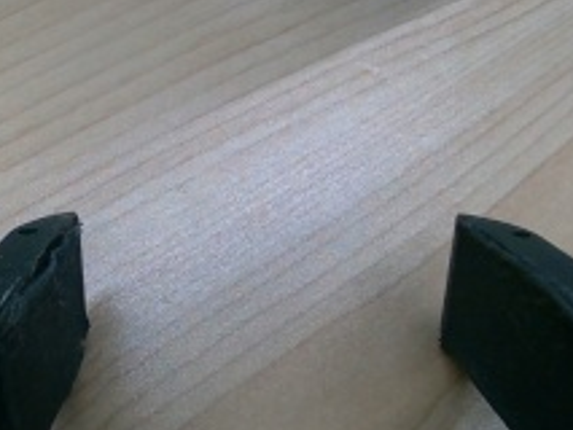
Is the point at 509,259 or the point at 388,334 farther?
the point at 388,334

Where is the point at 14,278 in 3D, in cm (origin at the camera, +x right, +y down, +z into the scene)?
(-3.4, 0.8, 6.8)

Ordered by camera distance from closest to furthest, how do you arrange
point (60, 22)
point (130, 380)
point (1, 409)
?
point (1, 409) → point (130, 380) → point (60, 22)

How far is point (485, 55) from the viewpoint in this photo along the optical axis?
14.8cm

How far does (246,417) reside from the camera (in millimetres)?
99

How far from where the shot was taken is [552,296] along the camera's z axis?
0.073m

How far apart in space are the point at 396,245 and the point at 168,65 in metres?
0.067

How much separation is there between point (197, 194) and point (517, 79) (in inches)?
3.20

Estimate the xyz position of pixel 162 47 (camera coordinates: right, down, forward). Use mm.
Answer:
(-30, -41, 139)

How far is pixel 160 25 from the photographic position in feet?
0.468

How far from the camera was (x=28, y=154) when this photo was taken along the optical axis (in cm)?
12.0

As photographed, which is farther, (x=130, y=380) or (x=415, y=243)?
(x=415, y=243)

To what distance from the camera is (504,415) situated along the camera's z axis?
8.2 centimetres

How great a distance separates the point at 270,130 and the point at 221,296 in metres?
0.041

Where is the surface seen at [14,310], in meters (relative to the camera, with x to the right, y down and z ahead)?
(-0.032, 0.011, 0.065)

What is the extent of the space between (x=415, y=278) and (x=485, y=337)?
0.101ft

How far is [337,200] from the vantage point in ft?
0.403

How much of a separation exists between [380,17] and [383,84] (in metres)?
0.022

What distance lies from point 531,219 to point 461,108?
3.0 cm

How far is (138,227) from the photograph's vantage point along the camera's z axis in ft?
0.374

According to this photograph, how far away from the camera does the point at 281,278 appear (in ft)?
0.369

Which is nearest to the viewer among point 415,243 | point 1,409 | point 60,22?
point 1,409

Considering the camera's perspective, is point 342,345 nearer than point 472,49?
Yes
